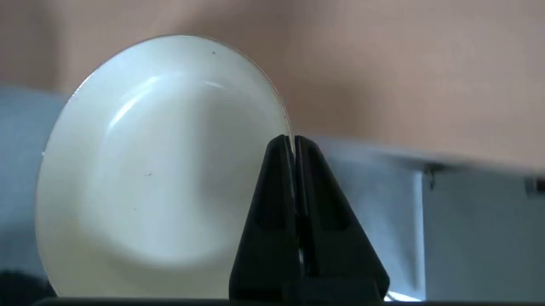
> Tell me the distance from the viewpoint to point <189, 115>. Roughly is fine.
About 16 centimeters.
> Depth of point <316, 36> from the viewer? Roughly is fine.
About 24 centimeters from the camera.
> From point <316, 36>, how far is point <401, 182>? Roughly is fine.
Looks like 78 centimeters.
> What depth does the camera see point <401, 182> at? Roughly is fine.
That's 89 centimeters.
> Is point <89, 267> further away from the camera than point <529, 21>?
nope
